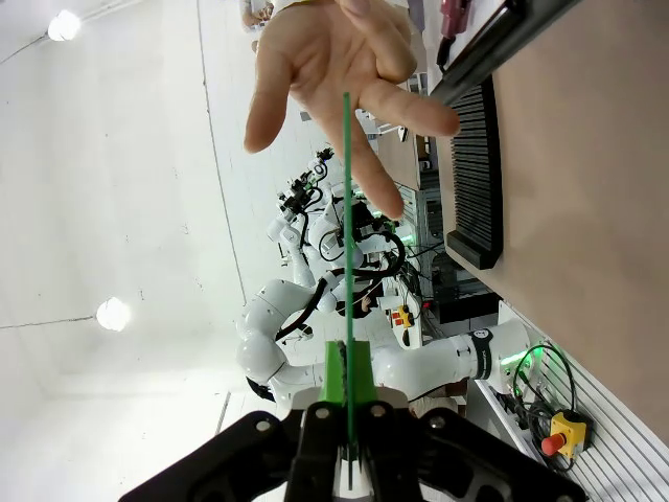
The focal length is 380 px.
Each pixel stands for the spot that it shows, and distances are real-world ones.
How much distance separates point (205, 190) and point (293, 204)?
354.6 centimetres

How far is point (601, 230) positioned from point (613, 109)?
0.14 metres

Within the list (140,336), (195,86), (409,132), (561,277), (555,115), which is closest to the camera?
(555,115)

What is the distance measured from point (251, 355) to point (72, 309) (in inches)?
240.64

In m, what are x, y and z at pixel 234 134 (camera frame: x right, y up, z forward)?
(-1.346, 1.644, 4.694)

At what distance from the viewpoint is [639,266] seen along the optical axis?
0.31 meters

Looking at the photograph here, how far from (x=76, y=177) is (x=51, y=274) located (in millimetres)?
1712

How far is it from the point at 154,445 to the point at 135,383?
1363mm

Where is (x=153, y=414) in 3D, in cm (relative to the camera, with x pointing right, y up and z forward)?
(-212.6, -180.9, 376.6)

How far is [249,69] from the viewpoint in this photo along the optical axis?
4397 mm

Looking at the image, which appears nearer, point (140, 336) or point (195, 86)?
point (195, 86)

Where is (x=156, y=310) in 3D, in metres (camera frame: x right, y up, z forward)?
(-2.824, -0.806, 5.427)

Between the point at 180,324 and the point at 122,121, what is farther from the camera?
the point at 180,324

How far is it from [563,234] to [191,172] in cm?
505.6

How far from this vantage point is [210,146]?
15.477 feet

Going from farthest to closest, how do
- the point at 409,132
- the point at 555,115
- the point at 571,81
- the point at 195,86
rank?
the point at 195,86, the point at 409,132, the point at 555,115, the point at 571,81

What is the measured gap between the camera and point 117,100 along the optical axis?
4.33m

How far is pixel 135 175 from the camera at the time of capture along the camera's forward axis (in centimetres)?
473.2

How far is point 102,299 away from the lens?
5.27m

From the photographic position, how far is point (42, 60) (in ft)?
12.61

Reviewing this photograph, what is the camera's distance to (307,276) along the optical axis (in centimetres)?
200.1

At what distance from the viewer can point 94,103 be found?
4278 millimetres

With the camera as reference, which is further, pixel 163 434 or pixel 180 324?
pixel 180 324
